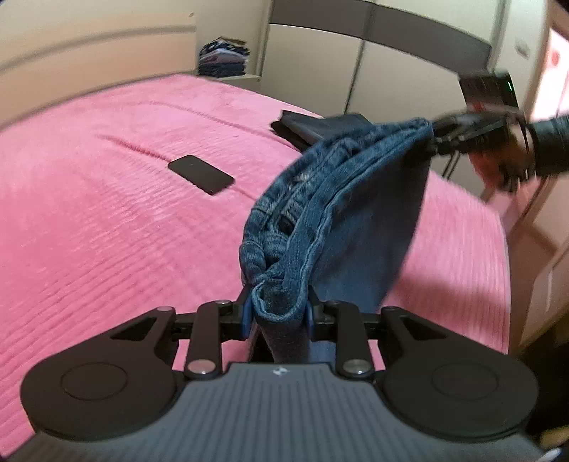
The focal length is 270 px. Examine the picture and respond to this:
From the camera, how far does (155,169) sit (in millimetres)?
577

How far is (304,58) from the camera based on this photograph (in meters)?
1.86

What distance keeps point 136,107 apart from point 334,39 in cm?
160.1

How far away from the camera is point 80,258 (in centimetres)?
35.6

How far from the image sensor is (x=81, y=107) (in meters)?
0.88

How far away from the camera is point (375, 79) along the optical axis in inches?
63.82

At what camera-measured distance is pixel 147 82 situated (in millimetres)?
1201

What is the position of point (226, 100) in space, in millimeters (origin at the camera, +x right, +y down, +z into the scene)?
(-253, -600, 1042)

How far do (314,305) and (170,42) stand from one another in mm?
1782

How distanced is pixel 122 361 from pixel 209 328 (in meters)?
0.03

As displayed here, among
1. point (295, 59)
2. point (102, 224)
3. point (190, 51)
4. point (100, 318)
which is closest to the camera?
point (100, 318)

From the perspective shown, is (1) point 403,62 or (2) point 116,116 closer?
(2) point 116,116

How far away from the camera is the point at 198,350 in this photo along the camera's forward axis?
0.230ft

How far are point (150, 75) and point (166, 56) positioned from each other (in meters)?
0.15

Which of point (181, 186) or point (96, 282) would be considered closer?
point (96, 282)

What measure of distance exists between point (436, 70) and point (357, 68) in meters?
0.61

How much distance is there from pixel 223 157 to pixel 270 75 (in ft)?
6.47

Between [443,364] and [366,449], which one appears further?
[443,364]

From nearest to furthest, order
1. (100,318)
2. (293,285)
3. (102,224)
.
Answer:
(293,285)
(100,318)
(102,224)

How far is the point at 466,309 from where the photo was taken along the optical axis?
1.334 feet

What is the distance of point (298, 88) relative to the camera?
2.06 metres

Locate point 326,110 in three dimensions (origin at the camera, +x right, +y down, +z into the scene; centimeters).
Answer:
(34.9, -104.9, 201.4)

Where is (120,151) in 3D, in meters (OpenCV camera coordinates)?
(-0.467, -0.243, 0.625)
